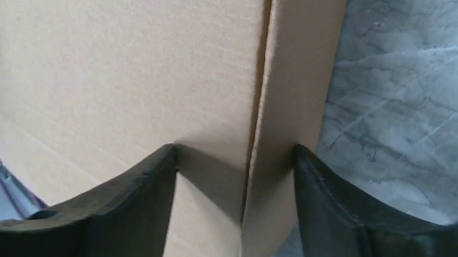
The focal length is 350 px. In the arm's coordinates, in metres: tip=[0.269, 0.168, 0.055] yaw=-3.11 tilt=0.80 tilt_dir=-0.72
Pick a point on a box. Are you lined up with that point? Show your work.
Box: at (134, 27)
Going straight down, the gripper lands at: (234, 153)
Gap right in the picture ≈ -0.029 m
Gap up in the picture ≈ 0.054 m
Picture right, in the arm's axes = (cos(yaw), sin(yaw)) = (cos(-3.11), sin(-3.11)) = (-1.000, -0.032)
Picture up, in the arm's axes = (-sin(yaw), cos(yaw)) = (0.032, -1.000)
Move = gap right * picture right + gap up * picture up = -0.029 * (-1.000, -0.032) + 0.054 * (0.032, -1.000) = (0.031, -0.053) m
Target = tip + move = (0.269, 0.168) + (0.031, -0.053) = (0.300, 0.115) m
Length of the move = sqrt(0.031^2 + (-0.053)^2) = 0.061 m
Lined up (within 0.02 m)? 0.061 >= 0.02, so no
